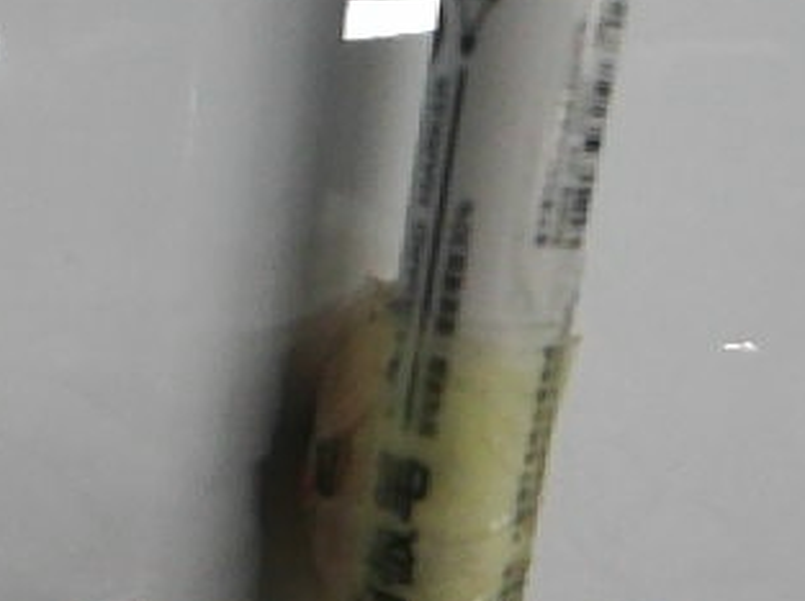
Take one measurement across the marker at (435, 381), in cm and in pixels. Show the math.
Real span ≈ 2.0 cm
Opposite edges: (342, 364), (555, 405)
Apparent span = √((555 - 342)² + (405 - 364)²) = 217 px
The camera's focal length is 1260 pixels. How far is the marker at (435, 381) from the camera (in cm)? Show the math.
Depth = focal length × real span / apparent span = 1260 × 2.0 / 217 = 11.6 cm
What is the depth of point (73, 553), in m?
0.116
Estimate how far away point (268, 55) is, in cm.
11.4
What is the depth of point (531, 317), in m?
0.108
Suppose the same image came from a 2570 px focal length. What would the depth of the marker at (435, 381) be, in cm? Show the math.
Depth = focal length × real span / apparent span = 2570 × 2.0 / 217 = 23.7 cm
